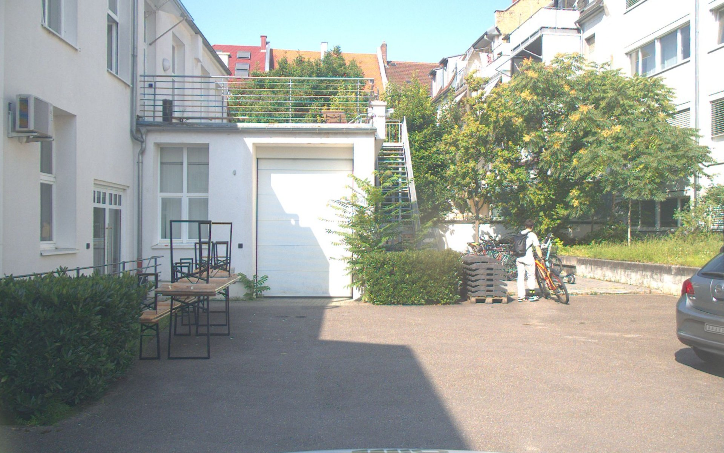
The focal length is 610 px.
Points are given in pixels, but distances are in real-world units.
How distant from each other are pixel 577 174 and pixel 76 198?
1555 centimetres

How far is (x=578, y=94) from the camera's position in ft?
69.3

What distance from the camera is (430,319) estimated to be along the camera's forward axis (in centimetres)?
1057

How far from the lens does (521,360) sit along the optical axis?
291 inches

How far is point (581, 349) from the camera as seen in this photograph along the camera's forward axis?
808 centimetres

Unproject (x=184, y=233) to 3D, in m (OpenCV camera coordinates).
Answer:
(-4.53, 0.25, 15.04)

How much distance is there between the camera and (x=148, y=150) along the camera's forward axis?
47.9 ft

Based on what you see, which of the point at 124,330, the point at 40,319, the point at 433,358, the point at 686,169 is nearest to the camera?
the point at 40,319

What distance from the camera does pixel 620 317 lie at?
11.2 m

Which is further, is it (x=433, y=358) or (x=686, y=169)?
(x=686, y=169)

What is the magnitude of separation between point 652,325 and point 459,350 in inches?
171

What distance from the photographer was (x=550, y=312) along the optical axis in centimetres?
1201

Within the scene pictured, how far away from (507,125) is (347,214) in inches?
335

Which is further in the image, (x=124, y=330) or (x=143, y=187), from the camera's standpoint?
(x=143, y=187)

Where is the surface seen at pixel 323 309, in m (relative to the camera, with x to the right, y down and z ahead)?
(-0.85, 1.59, 11.70)

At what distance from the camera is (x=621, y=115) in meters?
21.3

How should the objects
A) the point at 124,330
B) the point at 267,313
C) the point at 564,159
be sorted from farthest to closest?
the point at 564,159 → the point at 267,313 → the point at 124,330

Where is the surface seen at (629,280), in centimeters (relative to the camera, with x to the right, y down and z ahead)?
(711, 149, 1653)

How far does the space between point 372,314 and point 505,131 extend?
1204cm

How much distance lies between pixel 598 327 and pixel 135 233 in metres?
10.5

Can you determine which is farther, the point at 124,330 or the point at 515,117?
the point at 515,117

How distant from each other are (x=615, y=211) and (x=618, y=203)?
1601mm

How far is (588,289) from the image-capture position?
599 inches
